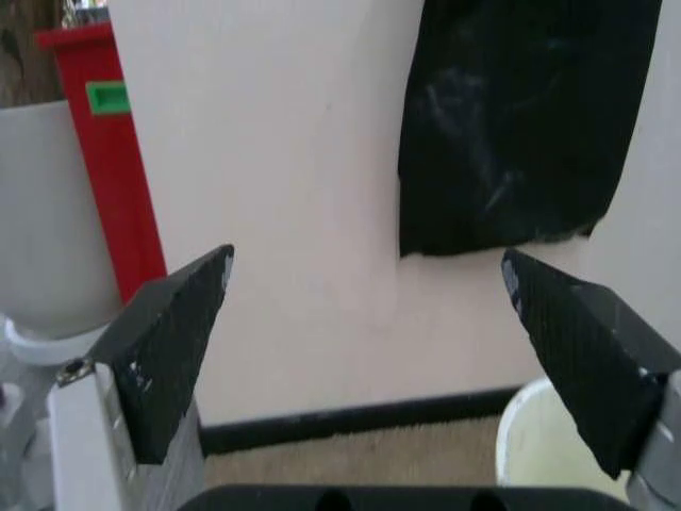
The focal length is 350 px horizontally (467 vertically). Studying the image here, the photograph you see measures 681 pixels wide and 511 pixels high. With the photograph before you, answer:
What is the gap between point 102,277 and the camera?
78.9cm

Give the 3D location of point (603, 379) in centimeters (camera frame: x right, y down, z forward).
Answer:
(6.5, 2.3, 8.5)

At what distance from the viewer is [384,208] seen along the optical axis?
55.6 centimetres

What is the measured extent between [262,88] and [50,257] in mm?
589

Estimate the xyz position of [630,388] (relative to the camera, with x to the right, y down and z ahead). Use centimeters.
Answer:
(6.6, 2.2, 7.8)

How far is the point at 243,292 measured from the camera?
0.589 m

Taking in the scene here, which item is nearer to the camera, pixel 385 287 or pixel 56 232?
pixel 385 287

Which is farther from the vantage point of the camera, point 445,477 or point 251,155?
point 445,477

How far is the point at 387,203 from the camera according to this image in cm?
55.4

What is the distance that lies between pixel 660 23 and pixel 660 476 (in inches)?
24.81

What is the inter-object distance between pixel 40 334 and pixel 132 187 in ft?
1.348

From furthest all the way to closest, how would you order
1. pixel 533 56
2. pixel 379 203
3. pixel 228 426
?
1. pixel 228 426
2. pixel 379 203
3. pixel 533 56

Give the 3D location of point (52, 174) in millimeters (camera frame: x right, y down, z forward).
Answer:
(-575, -125, 679)

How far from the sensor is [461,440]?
691 millimetres

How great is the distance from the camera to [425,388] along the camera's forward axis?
0.693 meters

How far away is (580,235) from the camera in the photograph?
582 mm

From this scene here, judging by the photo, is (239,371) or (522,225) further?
(239,371)

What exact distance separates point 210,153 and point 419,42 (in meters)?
0.316

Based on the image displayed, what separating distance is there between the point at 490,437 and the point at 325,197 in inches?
19.44

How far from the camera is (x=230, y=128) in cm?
49.5

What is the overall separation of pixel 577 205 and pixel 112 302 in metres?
0.977

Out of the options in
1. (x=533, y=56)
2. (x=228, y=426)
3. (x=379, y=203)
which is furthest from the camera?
(x=228, y=426)

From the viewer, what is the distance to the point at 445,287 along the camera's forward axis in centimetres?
61.5
